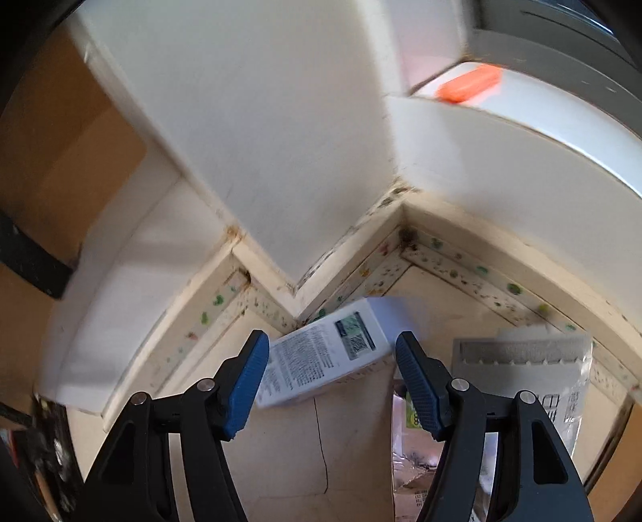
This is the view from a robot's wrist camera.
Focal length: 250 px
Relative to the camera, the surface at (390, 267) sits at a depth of 17.2 centimeters.
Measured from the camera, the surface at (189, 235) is 19.1 centimeters away.
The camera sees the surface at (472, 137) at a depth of 8.9 centimeters.
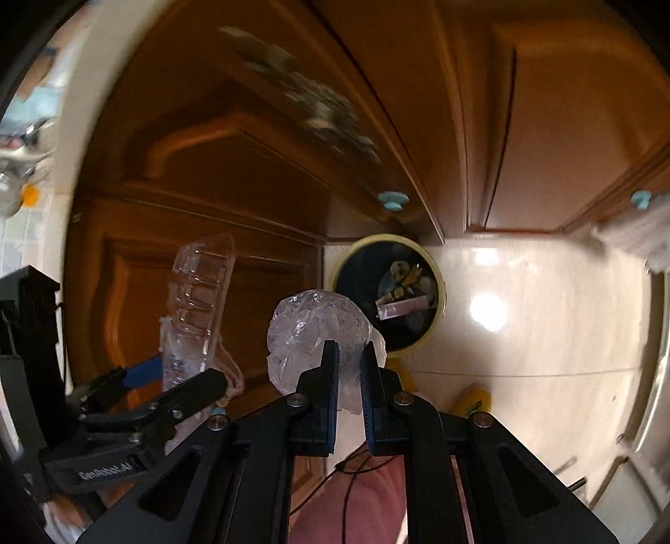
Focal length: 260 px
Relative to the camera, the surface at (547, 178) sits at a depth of 21.5 centimeters.
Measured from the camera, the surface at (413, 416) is 7.2 centimeters away.
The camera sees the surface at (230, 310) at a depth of 48.0 centimeters.
